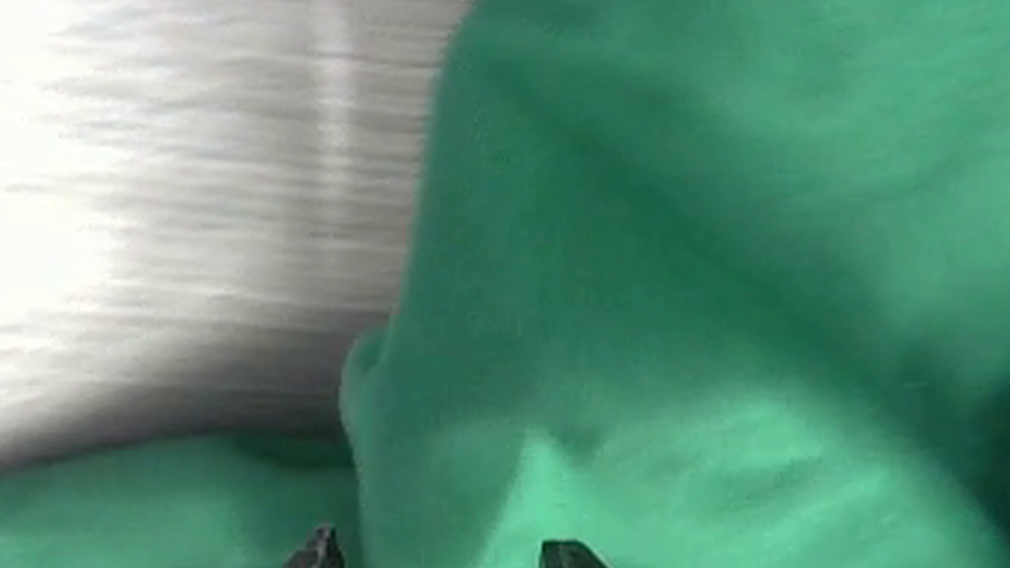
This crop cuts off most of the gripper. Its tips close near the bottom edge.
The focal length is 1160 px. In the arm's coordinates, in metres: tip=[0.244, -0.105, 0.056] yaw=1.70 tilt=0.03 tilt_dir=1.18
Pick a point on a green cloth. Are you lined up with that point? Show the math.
Green cloth: at (914, 245)
Where the gripper would land: (446, 480)
Gap right in the picture ≈ 0.067 m
Gap up in the picture ≈ 0.016 m
Picture right, in the arm's axes = (cos(yaw), sin(yaw)) = (cos(1.70), sin(1.70)) = (-0.129, 0.992)
Picture up, in the arm's axes = (-sin(yaw), cos(yaw)) = (-0.992, -0.129)
Move = gap right × picture right + gap up × picture up = 0.067 × (-0.129, 0.992) + 0.016 × (-0.992, -0.129) = (-0.025, 0.064) m
New position = tip + move = (0.244, -0.105) + (-0.025, 0.064) = (0.219, -0.041) m
Distance to move = √((-0.025)² + 0.064²) = 0.069 m
Lined up (within 0.02 m)? 0.069 ≥ 0.02, so no
